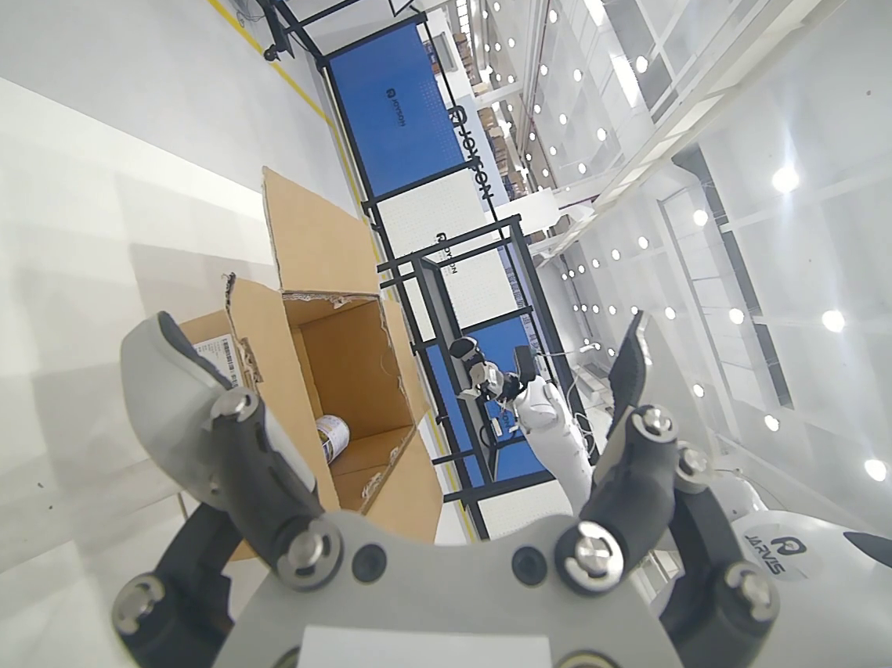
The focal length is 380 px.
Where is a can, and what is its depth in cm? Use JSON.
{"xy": [335, 436], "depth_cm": 53.9}
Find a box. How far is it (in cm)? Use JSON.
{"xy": [338, 350], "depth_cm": 64.1}
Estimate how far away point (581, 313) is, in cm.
615.4
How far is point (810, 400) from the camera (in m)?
4.068
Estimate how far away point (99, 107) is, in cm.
111.1
